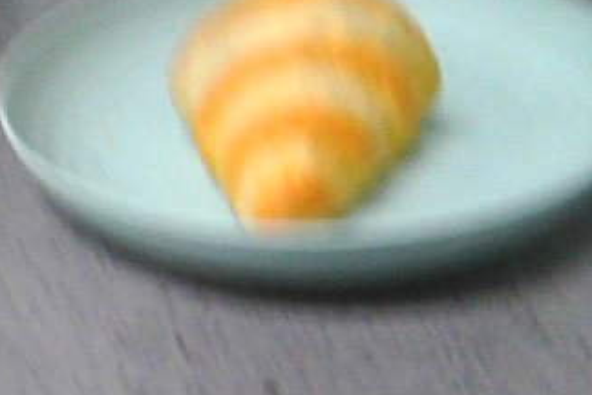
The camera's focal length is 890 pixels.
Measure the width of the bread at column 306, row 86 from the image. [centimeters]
7.7 cm.

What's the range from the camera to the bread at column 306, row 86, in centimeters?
25.2 cm.

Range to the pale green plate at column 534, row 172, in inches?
10.6 in.

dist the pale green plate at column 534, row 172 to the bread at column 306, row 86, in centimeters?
7.6 cm.

